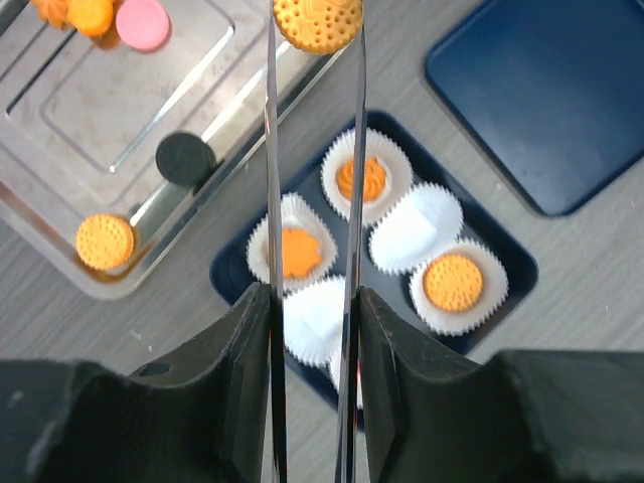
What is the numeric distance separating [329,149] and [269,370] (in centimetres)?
21.7

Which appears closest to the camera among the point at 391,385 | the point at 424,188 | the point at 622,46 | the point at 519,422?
the point at 519,422

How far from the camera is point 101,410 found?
1.47 inches

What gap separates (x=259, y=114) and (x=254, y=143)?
29 mm

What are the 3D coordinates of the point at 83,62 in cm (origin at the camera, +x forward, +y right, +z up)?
(34.6, -21.3, 16.0)

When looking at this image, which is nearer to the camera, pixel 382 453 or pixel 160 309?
pixel 382 453

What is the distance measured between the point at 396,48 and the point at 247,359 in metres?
0.33

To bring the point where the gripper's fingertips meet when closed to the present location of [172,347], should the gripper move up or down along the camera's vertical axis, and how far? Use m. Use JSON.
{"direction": "down", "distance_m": 0.074}

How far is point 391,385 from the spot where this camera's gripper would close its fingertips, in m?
0.07

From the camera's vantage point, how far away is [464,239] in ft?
1.06

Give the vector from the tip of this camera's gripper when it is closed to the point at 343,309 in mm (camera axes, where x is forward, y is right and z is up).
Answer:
(181, 21, -37)

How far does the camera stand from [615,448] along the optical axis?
3.0 centimetres

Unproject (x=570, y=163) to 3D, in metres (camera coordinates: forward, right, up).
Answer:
(0.337, 0.213, 0.069)

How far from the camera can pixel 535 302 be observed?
1.119 ft

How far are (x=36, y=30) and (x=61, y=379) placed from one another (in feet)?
1.44

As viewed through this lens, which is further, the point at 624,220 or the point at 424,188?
the point at 624,220

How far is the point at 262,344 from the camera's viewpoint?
11.3 cm

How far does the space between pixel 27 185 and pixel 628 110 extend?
531 millimetres

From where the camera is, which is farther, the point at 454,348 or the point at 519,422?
the point at 454,348

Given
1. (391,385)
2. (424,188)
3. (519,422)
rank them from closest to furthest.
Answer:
(519,422)
(391,385)
(424,188)

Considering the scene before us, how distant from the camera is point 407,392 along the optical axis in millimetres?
65

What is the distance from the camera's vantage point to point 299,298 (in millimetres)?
317

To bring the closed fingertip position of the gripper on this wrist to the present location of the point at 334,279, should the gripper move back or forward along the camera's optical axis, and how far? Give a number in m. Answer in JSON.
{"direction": "forward", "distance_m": 0.169}

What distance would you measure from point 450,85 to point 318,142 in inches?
4.87

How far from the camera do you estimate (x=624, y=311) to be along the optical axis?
1.113 feet

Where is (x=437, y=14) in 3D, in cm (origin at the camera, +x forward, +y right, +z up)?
(33.9, 9.9, 19.9)

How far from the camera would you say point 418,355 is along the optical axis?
8.1 cm
